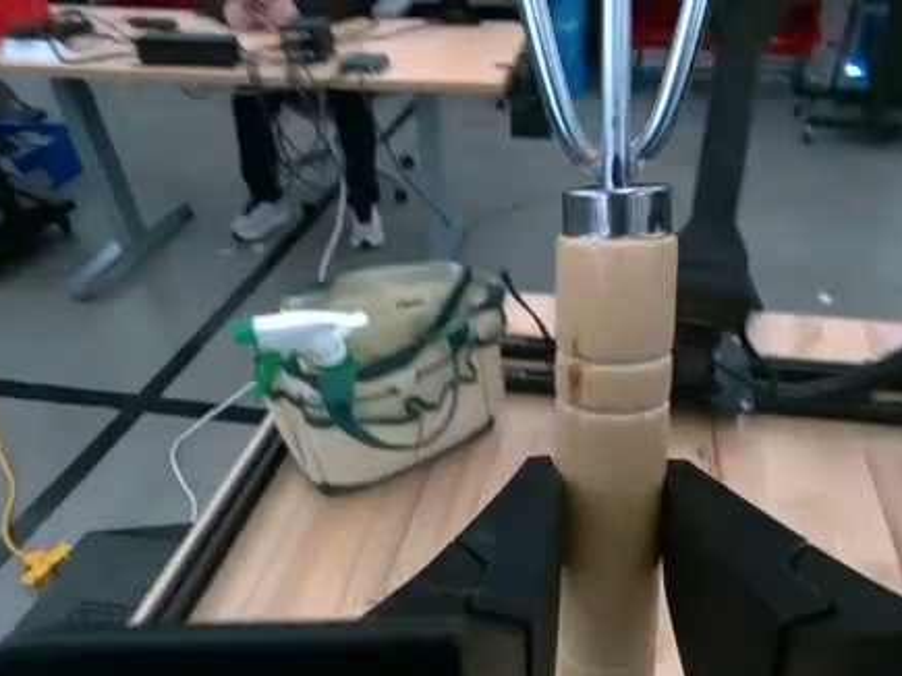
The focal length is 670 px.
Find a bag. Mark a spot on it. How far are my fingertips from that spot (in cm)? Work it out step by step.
Where the fingertips would meet: pixel (613, 496), depth ≈ 11.0 cm
Bag: pixel (372, 413), depth ≈ 50.7 cm
Forward = object depth - fingertip depth = 50.7 - 11.0 = 39.7 cm
Right of the fingertips ≈ -14.5 cm
Down from the fingertips ≈ 0.7 cm
Straight-line distance = √(forward² + right² + down²) = √(39.7² + (-14.5)² + 0.7²) = 42.3 cm
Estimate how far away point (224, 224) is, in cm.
279.8
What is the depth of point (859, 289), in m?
2.534
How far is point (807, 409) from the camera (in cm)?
66.0
